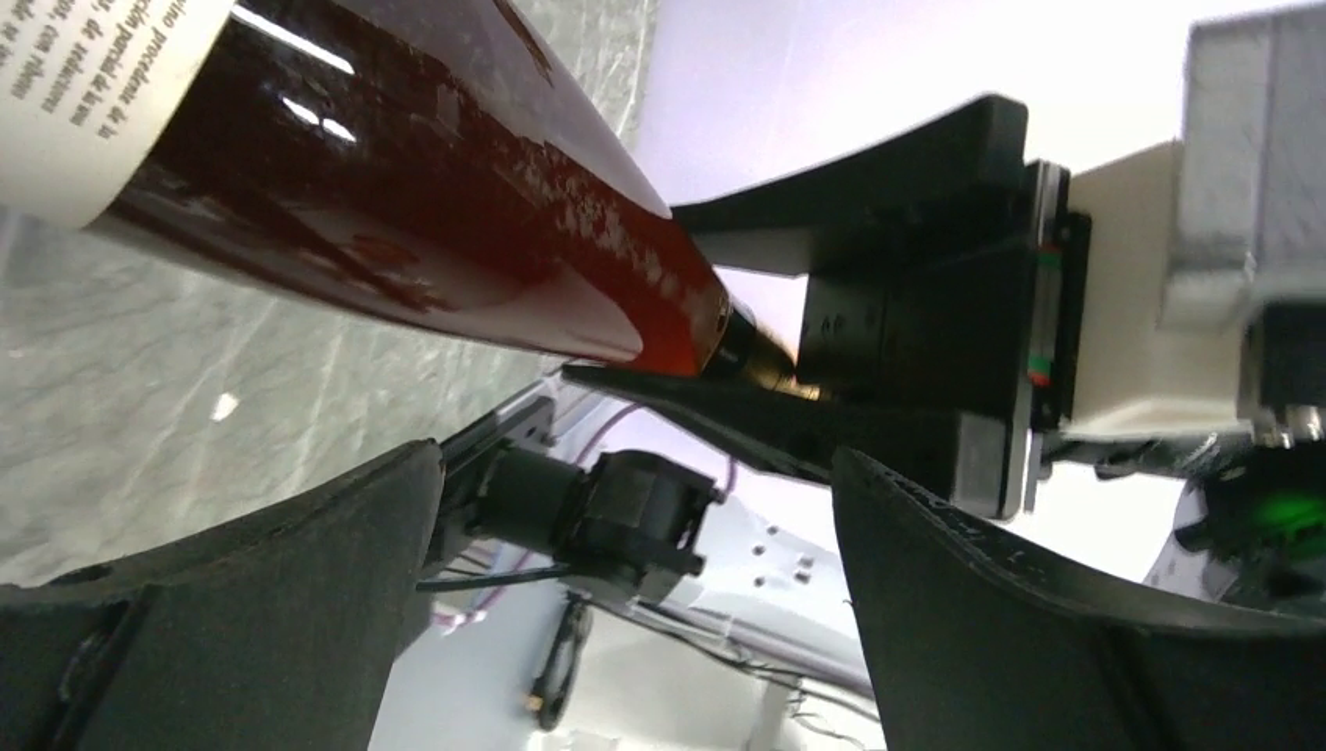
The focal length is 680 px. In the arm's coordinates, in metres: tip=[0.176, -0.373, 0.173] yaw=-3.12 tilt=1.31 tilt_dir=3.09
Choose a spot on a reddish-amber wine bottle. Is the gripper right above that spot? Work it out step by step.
Reddish-amber wine bottle: pixel (357, 149)
Spot straight below the gripper: (52, 312)
Offset right in the image: about 0.000 m
Offset up in the image: about 0.073 m
Image right, in the arm's axes = (cos(yaw), sin(yaw)) = (cos(-3.12), sin(-3.12)) = (-1.000, -0.022)
Image up, in the arm's axes = (-sin(yaw), cos(yaw)) = (0.022, -1.000)
Move = offset right * image right + offset up * image up = 0.000 * (-1.000, -0.022) + 0.073 * (0.022, -1.000) = (0.002, -0.073) m
Target = tip + move = (0.176, -0.373) + (0.002, -0.073) = (0.178, -0.446) m
Length of the move = sqrt(0.002^2 + (-0.073)^2) = 0.073 m
Lined up (within 0.02 m)? 0.073 >= 0.02, so no
